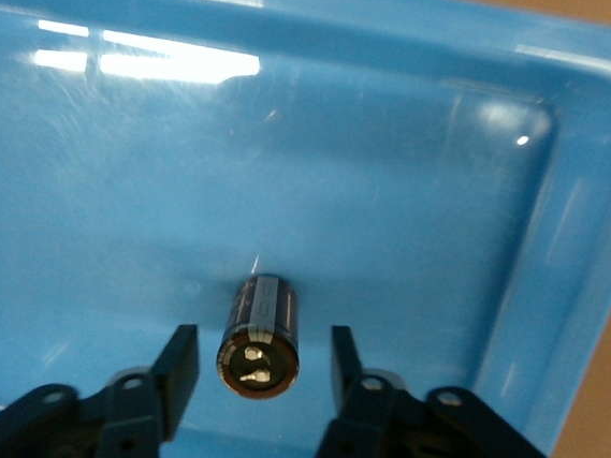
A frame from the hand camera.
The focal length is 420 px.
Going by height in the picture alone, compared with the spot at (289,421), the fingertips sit higher.
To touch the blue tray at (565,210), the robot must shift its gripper 4.8 in right, 2.3 in up and 0.3 in forward.
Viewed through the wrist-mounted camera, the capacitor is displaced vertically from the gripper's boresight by 0.7 in up.
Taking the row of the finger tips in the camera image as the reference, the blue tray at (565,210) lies above it.
